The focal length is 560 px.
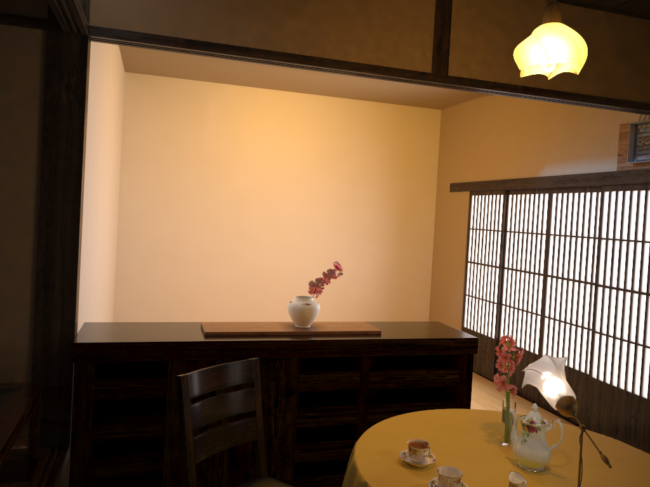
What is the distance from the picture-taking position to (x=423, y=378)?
3.21 metres

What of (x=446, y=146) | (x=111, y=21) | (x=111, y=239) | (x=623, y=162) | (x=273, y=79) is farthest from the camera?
(x=446, y=146)

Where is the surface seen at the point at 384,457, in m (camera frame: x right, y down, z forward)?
(0.23, 0.91, 2.22)

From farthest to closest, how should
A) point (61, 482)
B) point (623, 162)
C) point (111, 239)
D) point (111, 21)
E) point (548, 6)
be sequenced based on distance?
1. point (111, 239)
2. point (623, 162)
3. point (111, 21)
4. point (61, 482)
5. point (548, 6)

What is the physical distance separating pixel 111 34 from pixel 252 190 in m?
3.83

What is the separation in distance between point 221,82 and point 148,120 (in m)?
0.91

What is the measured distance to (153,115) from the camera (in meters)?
6.18

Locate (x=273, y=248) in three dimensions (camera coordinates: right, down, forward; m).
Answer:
(-0.60, 0.25, 6.63)

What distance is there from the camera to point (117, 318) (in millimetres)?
6155

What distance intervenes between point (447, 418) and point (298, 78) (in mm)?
4173

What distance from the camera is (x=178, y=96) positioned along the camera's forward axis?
246 inches

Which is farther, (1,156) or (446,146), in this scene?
(446,146)

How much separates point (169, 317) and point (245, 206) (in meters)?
1.52

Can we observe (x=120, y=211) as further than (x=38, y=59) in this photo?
Yes

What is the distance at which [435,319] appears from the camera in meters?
7.08

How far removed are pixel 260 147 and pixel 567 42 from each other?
3.62m

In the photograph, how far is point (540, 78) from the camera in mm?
3467

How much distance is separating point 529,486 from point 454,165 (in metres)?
5.13

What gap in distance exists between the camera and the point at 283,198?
261 inches

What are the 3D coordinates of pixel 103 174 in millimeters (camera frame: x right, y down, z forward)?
(-1649, -395, 4181)

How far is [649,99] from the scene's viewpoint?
3.71m

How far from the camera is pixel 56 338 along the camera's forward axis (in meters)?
2.72
